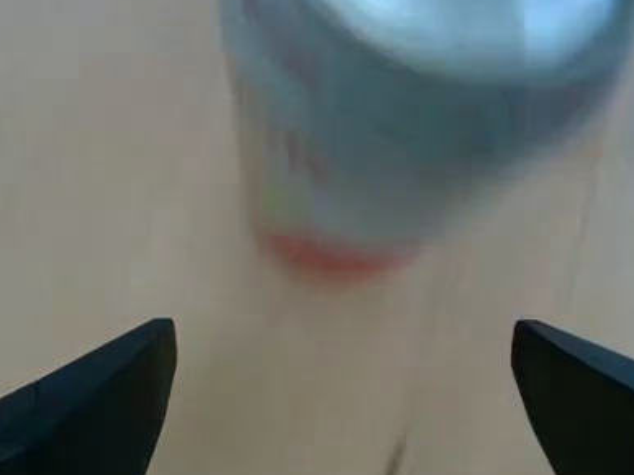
Point (225, 469) is at a depth of 16.1 centimeters.
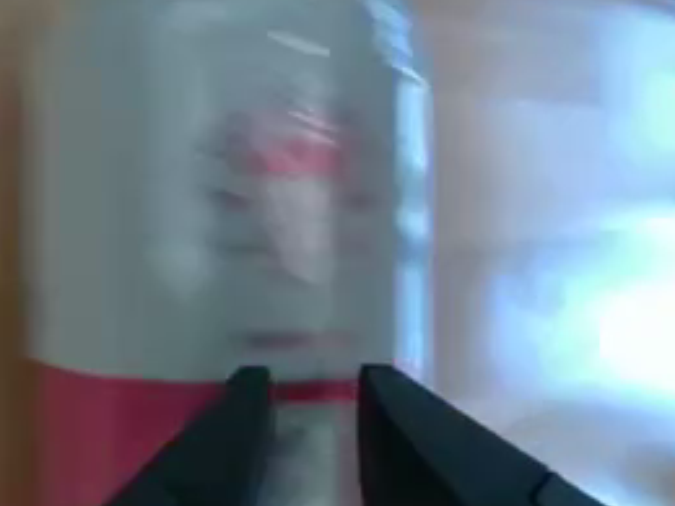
Point (408, 426) is at a depth of 8.6 centimeters.
